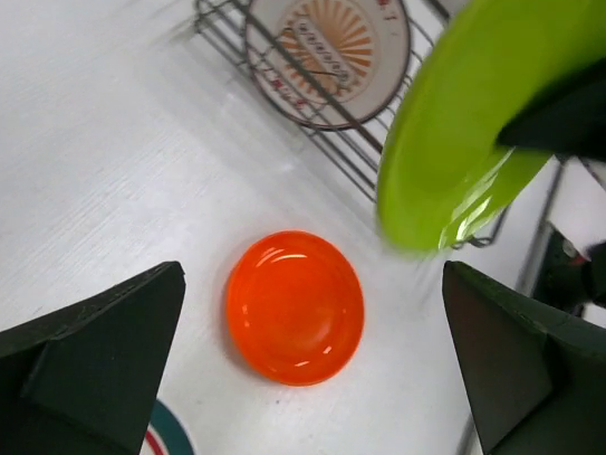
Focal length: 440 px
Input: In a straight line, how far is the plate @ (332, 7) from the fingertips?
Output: 36.2 cm
